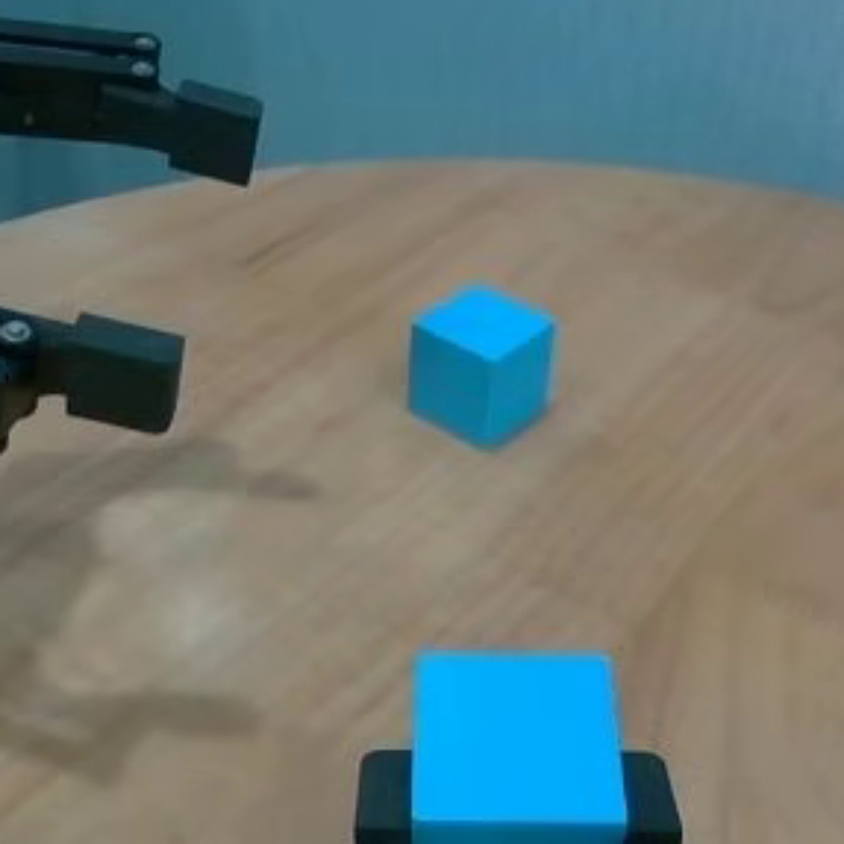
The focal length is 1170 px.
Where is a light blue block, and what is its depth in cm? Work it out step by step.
Position in the image: (516, 774)
Edges: (413, 791), (621, 791)
Size in the image = 621 - 413 = 208 px
Real size ≈ 2.7 cm
Depth = focal length * real size / size in the image = 1170 * 2.7 / 208 = 15.2 cm
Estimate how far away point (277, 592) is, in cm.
28.2
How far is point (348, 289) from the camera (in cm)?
39.8
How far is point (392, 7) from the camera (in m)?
0.684
